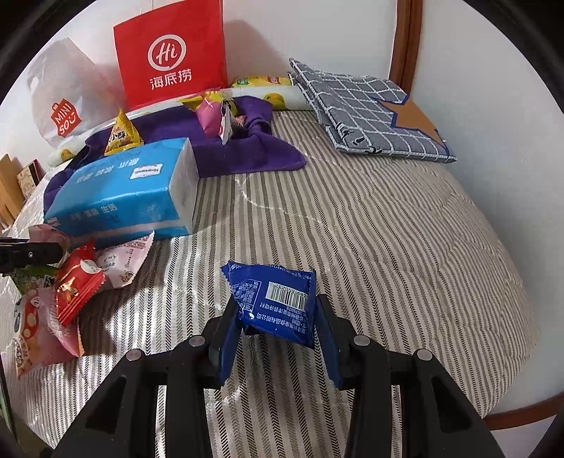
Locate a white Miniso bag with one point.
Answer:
(63,106)

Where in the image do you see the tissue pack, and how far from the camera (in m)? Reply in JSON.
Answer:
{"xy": [123, 190], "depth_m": 0.125}

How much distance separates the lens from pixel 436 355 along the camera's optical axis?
112 millimetres

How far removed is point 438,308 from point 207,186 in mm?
247

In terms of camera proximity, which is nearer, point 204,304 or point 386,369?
point 386,369

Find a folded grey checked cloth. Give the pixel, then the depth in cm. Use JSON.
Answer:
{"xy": [363, 109], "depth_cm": 30.8}

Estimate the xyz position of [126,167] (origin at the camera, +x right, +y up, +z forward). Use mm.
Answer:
(-125, 64, 138)

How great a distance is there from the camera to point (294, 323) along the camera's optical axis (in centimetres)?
9.5

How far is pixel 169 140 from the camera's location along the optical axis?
0.167 meters

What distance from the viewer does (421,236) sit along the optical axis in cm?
17.9

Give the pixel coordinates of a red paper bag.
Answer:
(173, 53)

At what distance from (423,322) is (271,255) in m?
0.128

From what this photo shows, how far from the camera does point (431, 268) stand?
0.158 metres

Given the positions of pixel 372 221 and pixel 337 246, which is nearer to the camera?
pixel 337 246

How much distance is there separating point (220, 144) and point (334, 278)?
167 millimetres

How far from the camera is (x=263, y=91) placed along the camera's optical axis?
13.09 inches

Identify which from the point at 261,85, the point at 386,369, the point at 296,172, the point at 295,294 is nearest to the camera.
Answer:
the point at 386,369

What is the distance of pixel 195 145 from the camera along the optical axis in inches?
7.64

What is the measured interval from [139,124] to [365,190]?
407 millimetres

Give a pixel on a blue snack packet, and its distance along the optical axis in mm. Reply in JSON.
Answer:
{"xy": [275, 299], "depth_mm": 104}

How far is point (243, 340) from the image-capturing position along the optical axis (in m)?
0.124

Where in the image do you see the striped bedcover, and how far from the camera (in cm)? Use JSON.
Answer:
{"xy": [388, 247], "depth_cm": 17.0}

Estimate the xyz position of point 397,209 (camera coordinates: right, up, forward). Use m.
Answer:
(0.125, 0.038, 0.202)
